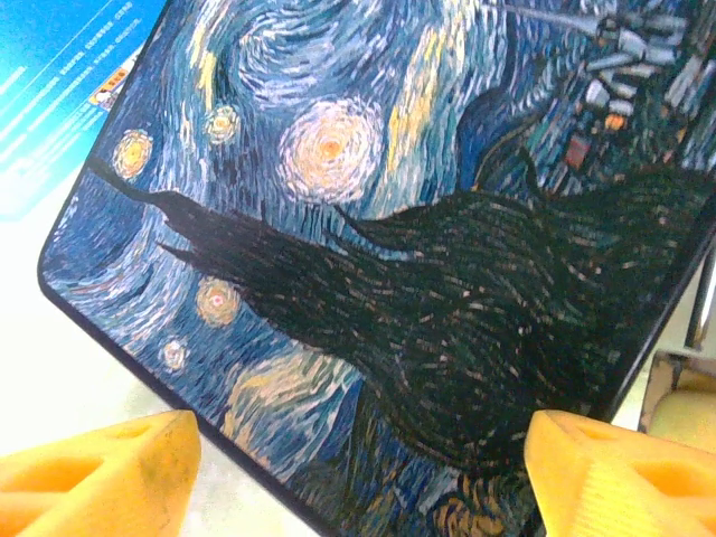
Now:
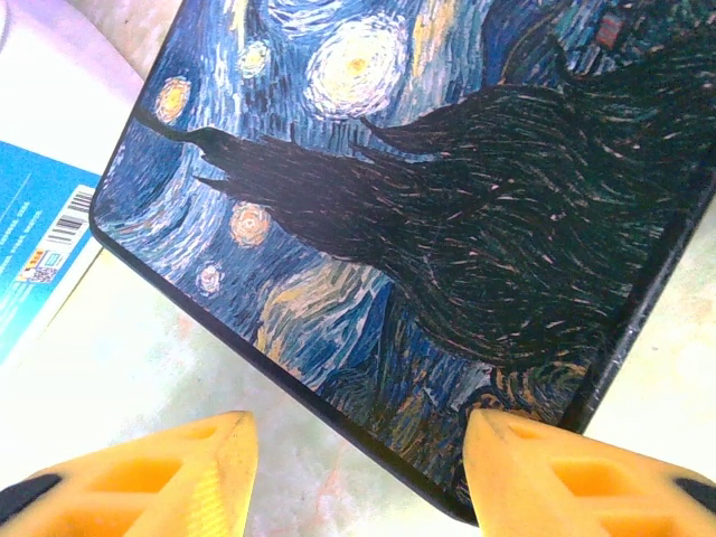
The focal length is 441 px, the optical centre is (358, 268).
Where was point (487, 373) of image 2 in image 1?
moved
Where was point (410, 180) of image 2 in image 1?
moved
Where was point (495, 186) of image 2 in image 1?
moved
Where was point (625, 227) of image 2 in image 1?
moved
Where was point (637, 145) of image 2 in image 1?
moved
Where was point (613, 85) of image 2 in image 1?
moved
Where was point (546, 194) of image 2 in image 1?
moved
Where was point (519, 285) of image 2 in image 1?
moved
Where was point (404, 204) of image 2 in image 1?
moved
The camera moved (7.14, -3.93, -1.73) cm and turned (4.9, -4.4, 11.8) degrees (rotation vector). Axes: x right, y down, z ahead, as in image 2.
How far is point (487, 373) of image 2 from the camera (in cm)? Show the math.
Match in image 1: it moved, so can't triangulate
Depth by eye: about 9.4 cm
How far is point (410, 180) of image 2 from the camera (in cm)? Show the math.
Match in image 1: it moved, so can't triangulate
Depth by eye: about 11.1 cm
